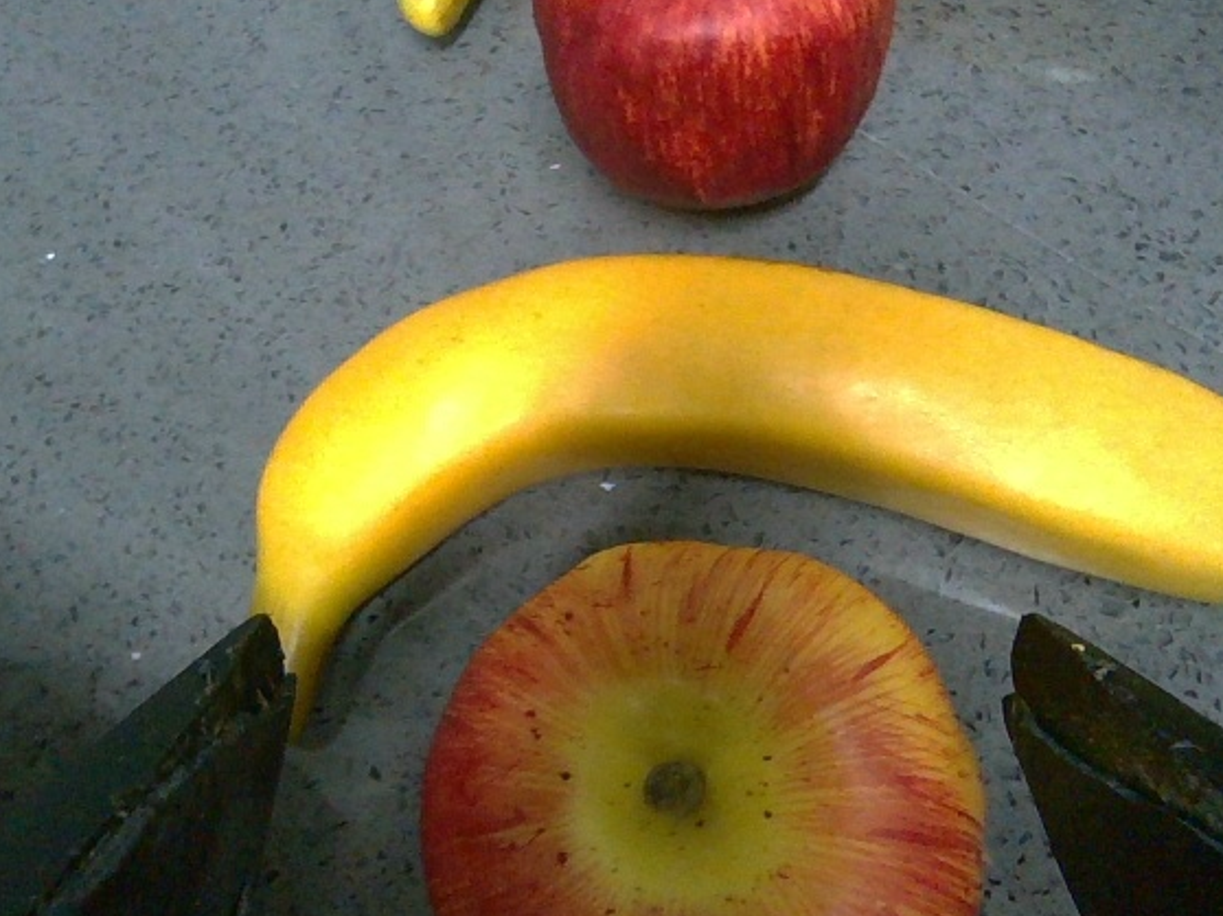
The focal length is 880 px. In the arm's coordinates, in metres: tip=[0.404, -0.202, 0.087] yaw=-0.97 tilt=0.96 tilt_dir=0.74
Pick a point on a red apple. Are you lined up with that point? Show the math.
Red apple: pixel (702, 783)
Spot straight below the gripper: (631, 634)
Error right in the picture: about 0.008 m
Error up in the picture: about -0.017 m
Picture right, in the arm's axes = (cos(yaw), sin(yaw)) = (cos(-0.97), sin(-0.97)) = (0.565, -0.825)
Picture up, in the arm's axes = (-sin(yaw), cos(yaw)) = (0.825, 0.565)
Move = error right * picture right + error up * picture up = 0.008 * (0.565, -0.825) + (-0.017) * (0.825, 0.565) = (-0.010, -0.016) m
Target = tip + move = (0.404, -0.202) + (-0.010, -0.016) = (0.394, -0.218) m
Length of the move = sqrt((-0.010)^2 + (-0.016)^2) = 0.019 m
Lined up (within 0.02 m)? 0.019 < 0.02, so yes
